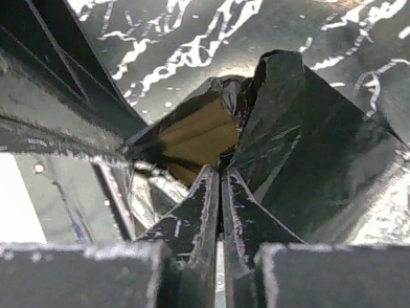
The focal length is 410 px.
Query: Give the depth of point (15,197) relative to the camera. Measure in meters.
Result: 0.53 meters
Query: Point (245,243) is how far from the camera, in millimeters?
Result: 80 millimeters
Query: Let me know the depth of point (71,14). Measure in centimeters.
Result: 16 centimeters
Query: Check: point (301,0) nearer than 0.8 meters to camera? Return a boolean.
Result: true
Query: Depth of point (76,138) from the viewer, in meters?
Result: 0.14 meters
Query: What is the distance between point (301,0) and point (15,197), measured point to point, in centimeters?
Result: 43 centimeters
